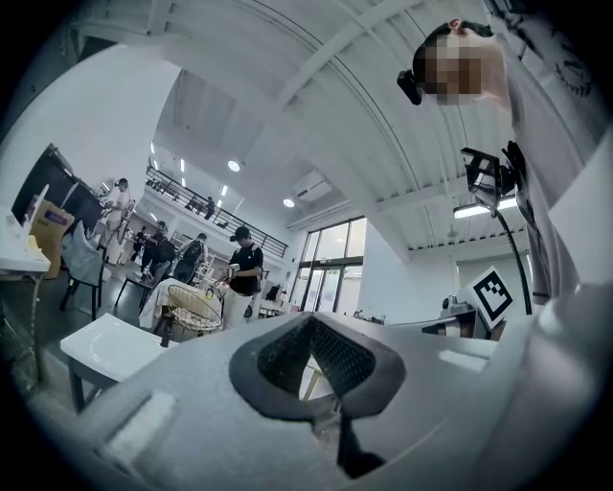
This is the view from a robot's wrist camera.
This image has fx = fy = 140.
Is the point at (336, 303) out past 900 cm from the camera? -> No
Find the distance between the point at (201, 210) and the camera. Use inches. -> I'd say 216.1 in.
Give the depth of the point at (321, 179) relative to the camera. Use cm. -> The camera is 510.6 cm from the point at (321, 179).
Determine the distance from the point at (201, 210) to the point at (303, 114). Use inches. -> Best guess: 247.8 in.
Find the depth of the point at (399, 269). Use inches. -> Its depth is about 128.1 in.
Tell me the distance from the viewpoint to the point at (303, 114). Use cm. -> About 121.3 cm.
